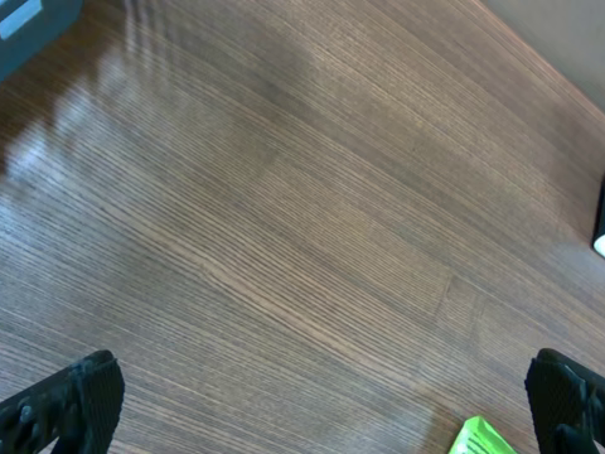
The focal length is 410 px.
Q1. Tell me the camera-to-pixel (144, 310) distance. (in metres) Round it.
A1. 0.23m.

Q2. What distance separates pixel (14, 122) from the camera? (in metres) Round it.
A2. 0.24m.

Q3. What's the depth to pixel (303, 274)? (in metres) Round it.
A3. 0.27m.

